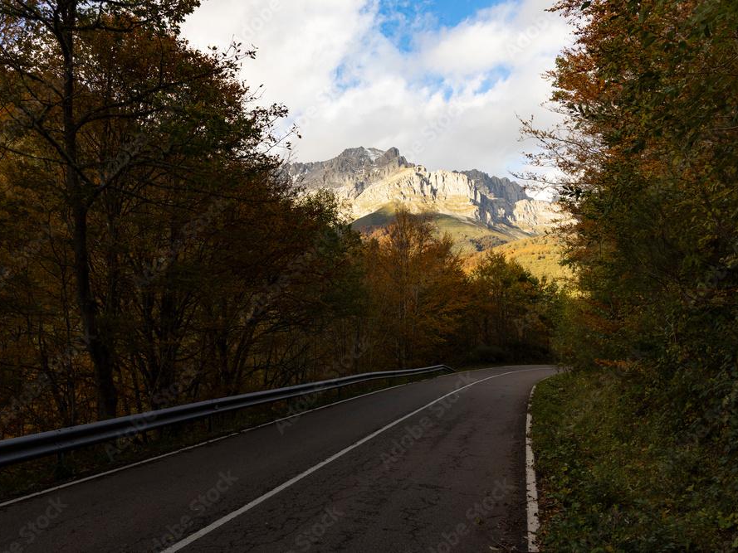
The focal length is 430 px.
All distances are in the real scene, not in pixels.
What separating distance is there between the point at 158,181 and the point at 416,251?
21289mm

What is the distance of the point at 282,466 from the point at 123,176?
294 inches

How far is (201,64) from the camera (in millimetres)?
9673

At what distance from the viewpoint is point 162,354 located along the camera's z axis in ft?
38.8

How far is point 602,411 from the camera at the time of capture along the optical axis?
10710 millimetres

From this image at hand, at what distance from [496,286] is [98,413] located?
48547 mm

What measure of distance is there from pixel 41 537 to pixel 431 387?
16272 millimetres

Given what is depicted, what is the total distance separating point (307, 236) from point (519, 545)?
1014 cm

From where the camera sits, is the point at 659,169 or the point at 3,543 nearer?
the point at 3,543

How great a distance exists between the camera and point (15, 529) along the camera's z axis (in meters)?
4.65

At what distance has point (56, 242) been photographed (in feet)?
33.9

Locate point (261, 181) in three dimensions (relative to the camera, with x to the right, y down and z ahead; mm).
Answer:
(-3131, -2762, 12526)

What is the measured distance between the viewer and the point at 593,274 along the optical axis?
12.9m

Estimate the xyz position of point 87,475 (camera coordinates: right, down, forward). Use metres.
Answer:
(-4.30, 3.05, 6.57)

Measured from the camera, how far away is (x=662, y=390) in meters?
7.72

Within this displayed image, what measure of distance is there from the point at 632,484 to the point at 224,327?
10.3 meters

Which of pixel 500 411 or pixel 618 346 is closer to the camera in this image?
pixel 618 346

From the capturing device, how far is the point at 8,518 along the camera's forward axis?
4946mm

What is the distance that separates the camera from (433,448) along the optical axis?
8417mm

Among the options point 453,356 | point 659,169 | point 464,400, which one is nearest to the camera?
point 659,169

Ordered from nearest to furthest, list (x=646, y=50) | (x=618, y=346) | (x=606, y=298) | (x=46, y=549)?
(x=46, y=549)
(x=646, y=50)
(x=618, y=346)
(x=606, y=298)

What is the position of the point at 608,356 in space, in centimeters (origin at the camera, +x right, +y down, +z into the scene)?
(616, 208, 1129)
